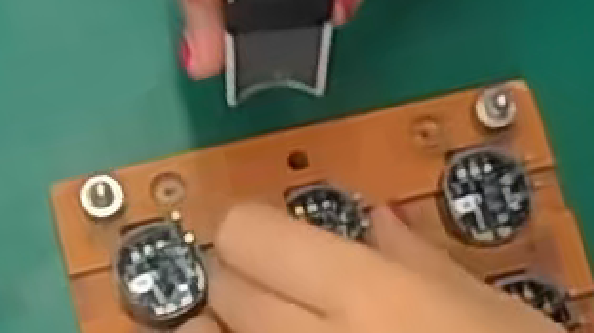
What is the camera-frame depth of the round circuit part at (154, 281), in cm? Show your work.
Opposite edges: (160, 220), (160, 329)
Real span across the view ≈ 3.2 cm
Apparent span = 329 − 220 = 109 px
Focal length ≈ 1220 px
Distance from the camera = focal length × real span ÷ apparent span = 1220 × 3.2 ÷ 109 = 35.8 cm
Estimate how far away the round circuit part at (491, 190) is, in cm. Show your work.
Opposite edges: (486, 146), (486, 246)
Real span across the view ≈ 3.0 cm
Apparent span = 246 − 146 = 100 px
Distance from the camera = focal length × real span ÷ apparent span = 1220 × 3.0 ÷ 100 = 36.6 cm
